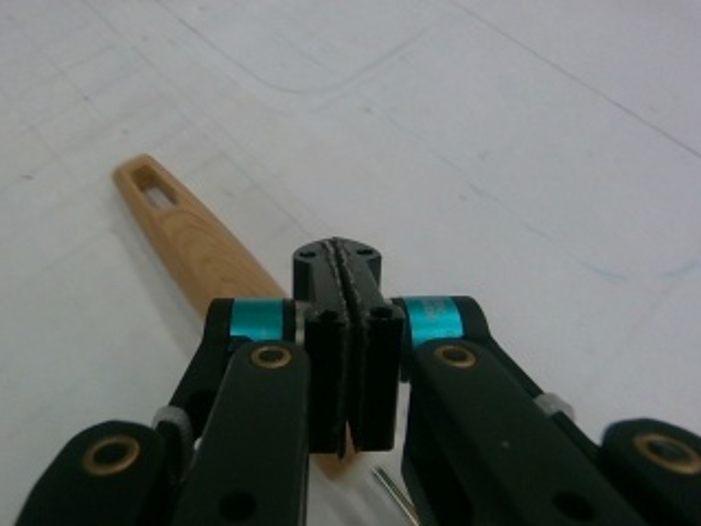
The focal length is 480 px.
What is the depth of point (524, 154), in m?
0.18
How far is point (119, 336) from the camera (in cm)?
14.5
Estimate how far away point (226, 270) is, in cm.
13.6
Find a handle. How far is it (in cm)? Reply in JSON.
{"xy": [187, 235], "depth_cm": 15.0}
